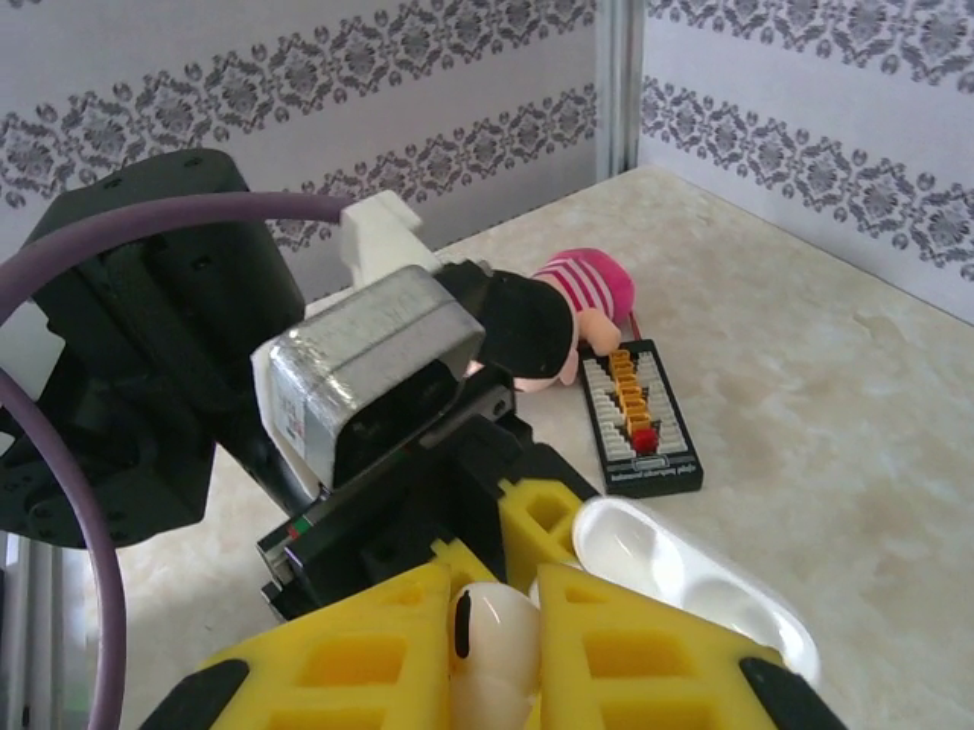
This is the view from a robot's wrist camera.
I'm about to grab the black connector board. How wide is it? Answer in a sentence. My estimate is 6.7 centimeters.
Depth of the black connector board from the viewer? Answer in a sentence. It's 42.7 centimeters away.
